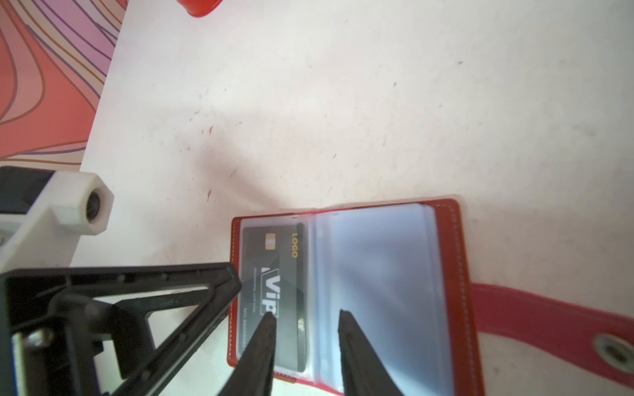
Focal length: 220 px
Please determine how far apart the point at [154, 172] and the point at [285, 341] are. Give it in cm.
approx 24 centimetres

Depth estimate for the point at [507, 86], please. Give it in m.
0.12 metres, roughly.

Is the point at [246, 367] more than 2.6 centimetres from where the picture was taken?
Yes

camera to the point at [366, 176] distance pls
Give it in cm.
Close to 15 centimetres.

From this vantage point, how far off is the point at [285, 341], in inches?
6 inches from the camera.

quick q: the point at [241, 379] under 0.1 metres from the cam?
Yes

